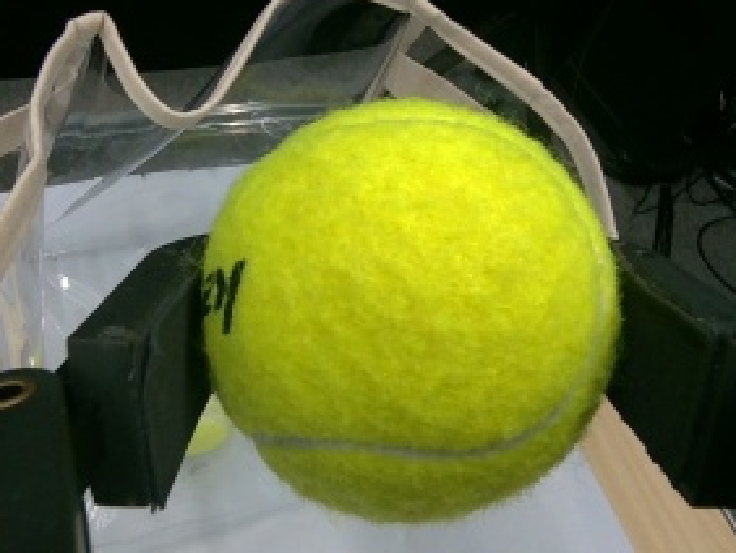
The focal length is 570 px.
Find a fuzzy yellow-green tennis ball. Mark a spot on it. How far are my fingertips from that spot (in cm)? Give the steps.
Where the fingertips would meet: at (396, 272), depth ≈ 11.2 cm
Fuzzy yellow-green tennis ball: at (408, 309), depth ≈ 7.0 cm
Ahead = object depth - fingertip depth = 7.0 - 11.2 = -4.2 cm
Right of the fingertips ≈ -0.2 cm
Down from the fingertips ≈ 0.2 cm
Straight-line distance = sqrt(ahead^2 + right^2 + down^2) = sqrt((-4.2)^2 + (-0.2)^2 + 0.2^2) = 4.2 cm
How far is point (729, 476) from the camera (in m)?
0.070
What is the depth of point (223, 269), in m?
0.083
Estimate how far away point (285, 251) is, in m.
0.076
